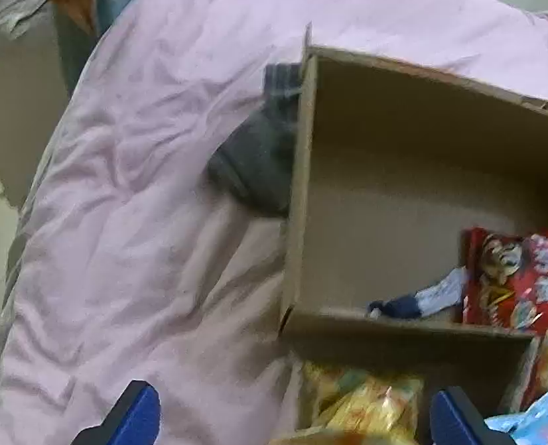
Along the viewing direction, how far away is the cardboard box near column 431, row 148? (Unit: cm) Estimated at 35 centimetres.
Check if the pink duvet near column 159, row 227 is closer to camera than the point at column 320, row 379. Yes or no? no
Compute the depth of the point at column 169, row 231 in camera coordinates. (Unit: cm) Estimated at 34 centimetres.
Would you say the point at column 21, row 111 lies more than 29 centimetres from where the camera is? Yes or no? yes
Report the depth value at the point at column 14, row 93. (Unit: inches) Maybe 27 inches.
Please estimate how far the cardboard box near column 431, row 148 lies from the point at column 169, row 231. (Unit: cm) About 24 centimetres, straight-line.
